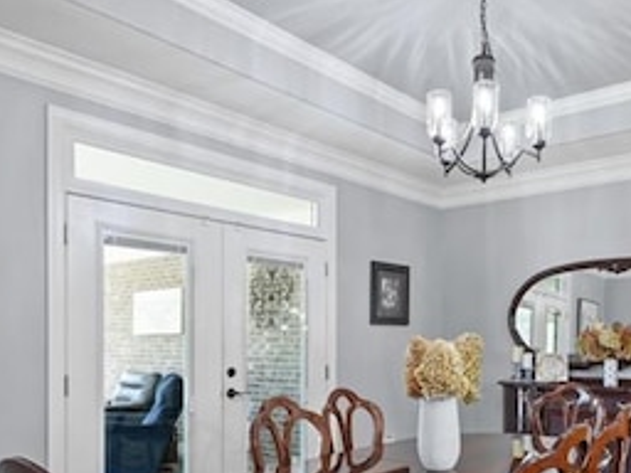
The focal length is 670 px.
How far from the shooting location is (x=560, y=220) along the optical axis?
5.00m

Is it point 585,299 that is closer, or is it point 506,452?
point 506,452

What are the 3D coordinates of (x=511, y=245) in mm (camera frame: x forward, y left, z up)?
(5278, -1593, -70)

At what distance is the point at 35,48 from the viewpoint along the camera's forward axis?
3602 mm

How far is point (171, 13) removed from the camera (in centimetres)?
349

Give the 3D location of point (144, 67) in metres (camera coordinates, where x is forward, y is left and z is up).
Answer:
(3.78, 0.80, 0.80)

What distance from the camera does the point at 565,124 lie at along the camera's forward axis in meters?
4.46

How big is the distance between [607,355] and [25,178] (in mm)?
3676

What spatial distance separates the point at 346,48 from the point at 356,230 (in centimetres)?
152

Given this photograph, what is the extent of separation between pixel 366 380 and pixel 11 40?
297cm

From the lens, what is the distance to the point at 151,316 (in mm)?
3907

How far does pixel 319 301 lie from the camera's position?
188 inches

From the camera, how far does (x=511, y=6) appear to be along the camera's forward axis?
11.0ft

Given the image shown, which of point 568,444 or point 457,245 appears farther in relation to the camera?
point 457,245

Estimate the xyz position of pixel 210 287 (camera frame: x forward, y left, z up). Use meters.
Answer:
(4.15, 0.58, -0.32)

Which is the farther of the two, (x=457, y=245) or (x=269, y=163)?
(x=457, y=245)

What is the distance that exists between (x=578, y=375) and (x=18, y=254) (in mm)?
3590

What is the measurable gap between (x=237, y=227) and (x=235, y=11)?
4.11 ft

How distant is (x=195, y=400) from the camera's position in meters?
3.97

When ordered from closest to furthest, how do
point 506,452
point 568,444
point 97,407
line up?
point 568,444, point 506,452, point 97,407

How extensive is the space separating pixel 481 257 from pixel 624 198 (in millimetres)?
1267

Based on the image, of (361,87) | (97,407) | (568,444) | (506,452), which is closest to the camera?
(568,444)

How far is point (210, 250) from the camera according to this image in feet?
13.7
